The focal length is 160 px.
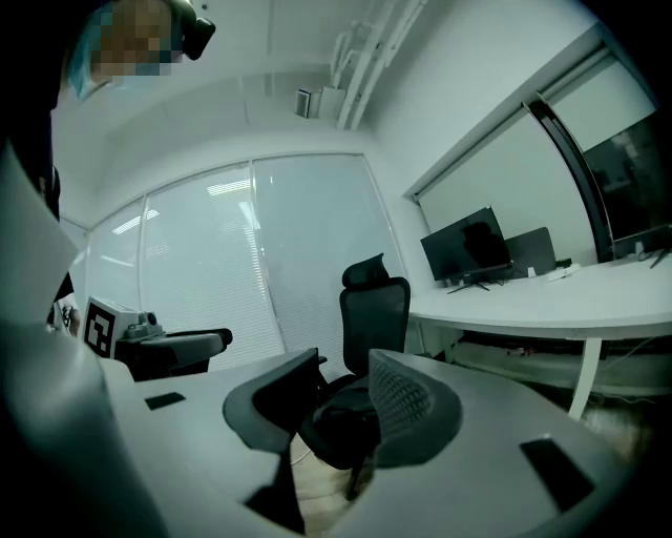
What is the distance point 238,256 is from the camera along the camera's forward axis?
1104 mm

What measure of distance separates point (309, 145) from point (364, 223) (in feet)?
3.514

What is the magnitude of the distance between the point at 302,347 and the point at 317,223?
100.1cm

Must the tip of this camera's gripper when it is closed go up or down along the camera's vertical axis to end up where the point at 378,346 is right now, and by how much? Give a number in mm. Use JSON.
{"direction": "down", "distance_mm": 368}

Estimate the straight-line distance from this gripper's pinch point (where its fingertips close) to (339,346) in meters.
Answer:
1.201

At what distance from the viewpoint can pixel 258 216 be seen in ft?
3.948

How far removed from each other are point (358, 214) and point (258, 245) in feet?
3.015

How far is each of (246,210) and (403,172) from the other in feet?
5.290

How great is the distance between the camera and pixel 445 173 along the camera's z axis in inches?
46.86

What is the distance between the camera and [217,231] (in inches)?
42.92

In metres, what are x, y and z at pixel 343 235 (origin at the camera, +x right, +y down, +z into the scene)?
(0.060, -0.280, 1.362)

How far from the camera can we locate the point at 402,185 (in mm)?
1568

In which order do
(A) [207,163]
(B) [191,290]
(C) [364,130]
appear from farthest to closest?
(C) [364,130]
(A) [207,163]
(B) [191,290]

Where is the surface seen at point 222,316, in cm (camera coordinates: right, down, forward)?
(-83.5, 35.5, 98.3)

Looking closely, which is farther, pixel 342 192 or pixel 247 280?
pixel 342 192

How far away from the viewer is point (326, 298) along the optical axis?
1.217m

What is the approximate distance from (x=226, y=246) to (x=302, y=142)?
4.436ft

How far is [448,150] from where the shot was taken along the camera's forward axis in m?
0.954

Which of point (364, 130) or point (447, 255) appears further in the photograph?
point (364, 130)

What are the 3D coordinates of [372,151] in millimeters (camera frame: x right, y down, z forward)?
(431, -1422, 1669)

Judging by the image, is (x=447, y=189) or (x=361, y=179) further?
(x=361, y=179)

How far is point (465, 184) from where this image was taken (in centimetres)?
104.4

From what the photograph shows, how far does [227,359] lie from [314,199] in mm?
1481

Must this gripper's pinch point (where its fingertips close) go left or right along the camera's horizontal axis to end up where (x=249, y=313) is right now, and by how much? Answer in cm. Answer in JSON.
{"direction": "left", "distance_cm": 62.9}

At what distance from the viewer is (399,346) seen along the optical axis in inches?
27.31

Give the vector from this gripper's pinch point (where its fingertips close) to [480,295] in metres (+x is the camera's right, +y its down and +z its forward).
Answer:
(0.838, 0.108, 0.624)

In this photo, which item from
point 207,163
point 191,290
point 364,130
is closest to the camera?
point 191,290
